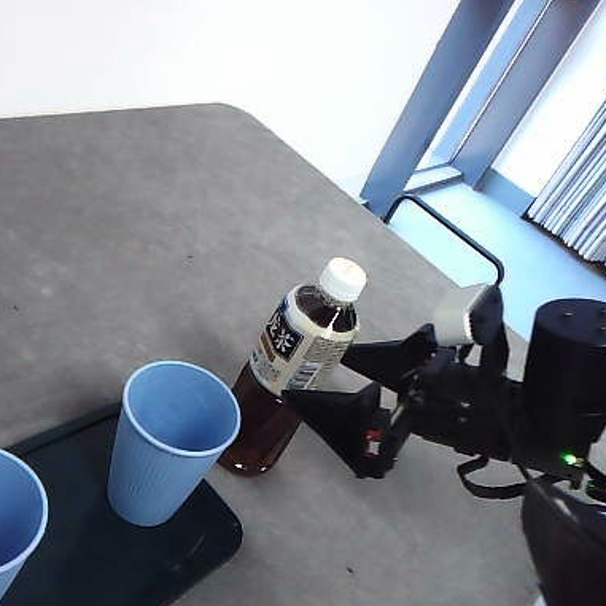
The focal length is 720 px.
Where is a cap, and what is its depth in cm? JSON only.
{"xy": [342, 279], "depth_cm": 52.3}
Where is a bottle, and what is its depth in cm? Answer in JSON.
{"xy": [306, 337], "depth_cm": 53.6}
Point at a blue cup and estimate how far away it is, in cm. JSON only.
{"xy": [178, 419], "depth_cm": 55.5}
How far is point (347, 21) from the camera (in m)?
1.324
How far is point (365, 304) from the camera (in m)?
0.918
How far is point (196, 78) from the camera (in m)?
1.130
